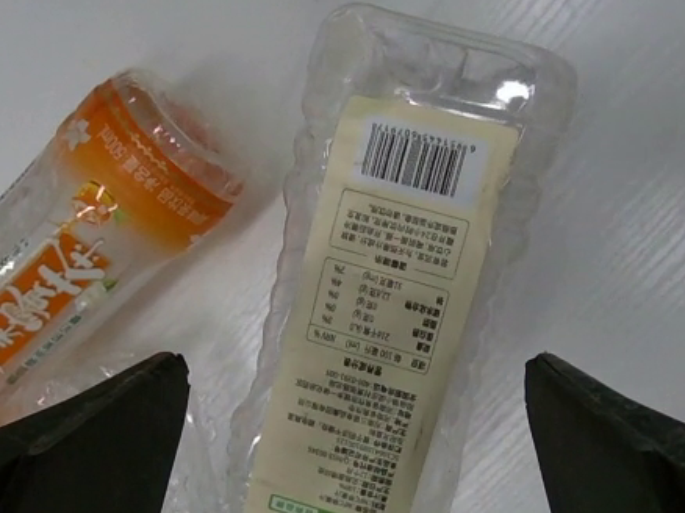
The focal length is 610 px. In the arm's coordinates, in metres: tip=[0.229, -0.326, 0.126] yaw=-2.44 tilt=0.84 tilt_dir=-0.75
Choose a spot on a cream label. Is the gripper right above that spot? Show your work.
Cream label: pixel (393, 347)
Going straight down, the gripper lands at: (372, 344)
Gap right in the image ~ 0.006 m
Gap up in the image ~ -0.001 m
Image right, in the arm's axes = (cos(yaw), sin(yaw)) = (cos(-2.44), sin(-2.44)) = (-0.764, -0.645)
Image up, in the arm's axes = (-sin(yaw), cos(yaw)) = (0.645, -0.764)
Move = gap right * image right + gap up * image up = 0.006 * (-0.764, -0.645) + (-0.001) * (0.645, -0.764) = (-0.005, -0.003) m
Target = tip + move = (0.229, -0.326) + (-0.005, -0.003) = (0.224, -0.329) m
Distance to move = sqrt((-0.005)**2 + (-0.003)**2) = 0.006 m
Lined up (within 0.02 m)? 0.006 < 0.02, so yes
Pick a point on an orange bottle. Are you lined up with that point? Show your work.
Orange bottle: pixel (47, 285)
Going straight down, the gripper lands at: (372, 344)
Gap right in the image ~ -0.120 m
Gap up in the image ~ 0.016 m
Image right, in the arm's axes = (cos(yaw), sin(yaw)) = (cos(-2.44), sin(-2.44)) = (-0.764, -0.645)
Image up, in the arm's axes = (-sin(yaw), cos(yaw)) = (0.645, -0.764)
Move = gap right * image right + gap up * image up = -0.120 * (-0.764, -0.645) + 0.016 * (0.645, -0.764) = (0.102, 0.065) m
Target = tip + move = (0.229, -0.326) + (0.102, 0.065) = (0.331, -0.261) m
Distance to move = sqrt(0.102**2 + 0.065**2) = 0.121 m
Lined up (within 0.02 m)? 0.121 >= 0.02, so no
